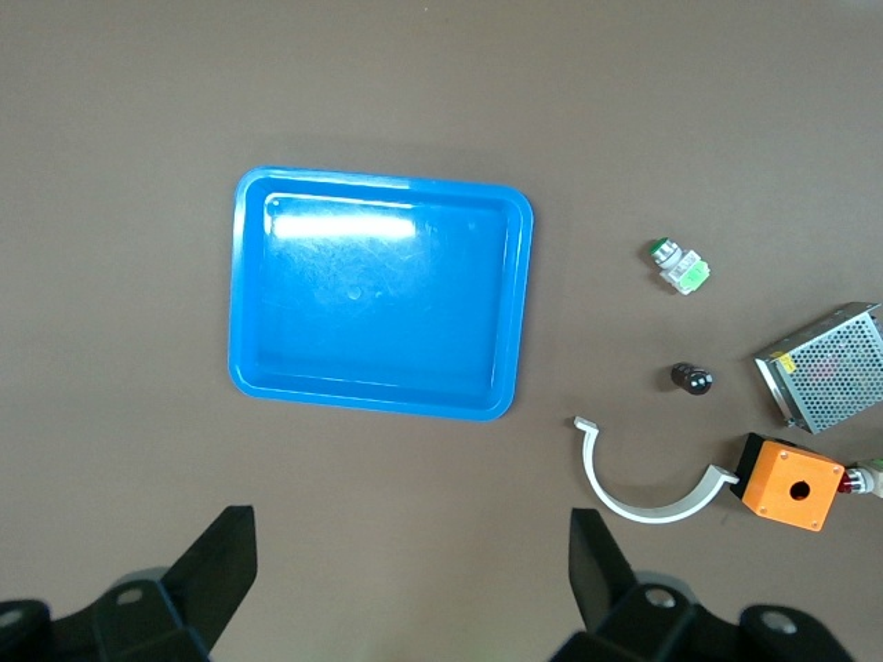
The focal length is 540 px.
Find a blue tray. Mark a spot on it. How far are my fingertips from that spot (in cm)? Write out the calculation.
Where the fingertips would meet: pixel (412, 539), depth ~ 16.4 cm
Blue tray: pixel (378, 288), depth ~ 62.8 cm
Ahead = object depth - fingertip depth = 62.8 - 16.4 = 46.4 cm
Right of the fingertips ~ -6.8 cm
Down from the fingertips ~ -11.8 cm
Total distance = sqrt(ahead**2 + right**2 + down**2) = sqrt(46.4**2 + (-6.8)**2 + (-11.8)**2) = 48.4 cm
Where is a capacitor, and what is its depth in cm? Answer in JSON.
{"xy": [687, 375], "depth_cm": 57.8}
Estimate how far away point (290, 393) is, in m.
0.624
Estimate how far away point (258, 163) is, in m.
0.617
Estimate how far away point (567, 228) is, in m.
0.608
